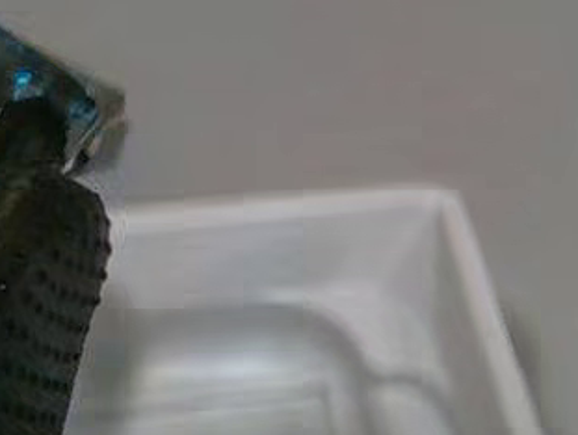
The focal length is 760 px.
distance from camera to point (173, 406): 16 centimeters
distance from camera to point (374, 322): 16 centimeters
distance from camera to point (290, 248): 16 centimeters
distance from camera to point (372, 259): 16 centimeters
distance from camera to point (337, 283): 16 centimeters
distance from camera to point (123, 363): 16 centimeters
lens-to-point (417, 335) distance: 15 centimeters
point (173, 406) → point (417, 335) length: 5 centimeters
